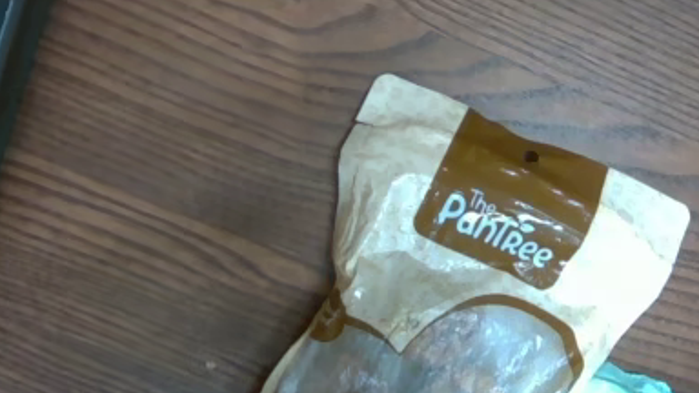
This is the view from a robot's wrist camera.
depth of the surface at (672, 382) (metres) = 0.270
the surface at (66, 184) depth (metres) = 0.283
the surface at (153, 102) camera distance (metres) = 0.282
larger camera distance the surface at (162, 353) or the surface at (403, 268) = surface at (162, 353)
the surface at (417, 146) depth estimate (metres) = 0.253
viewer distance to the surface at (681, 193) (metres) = 0.271
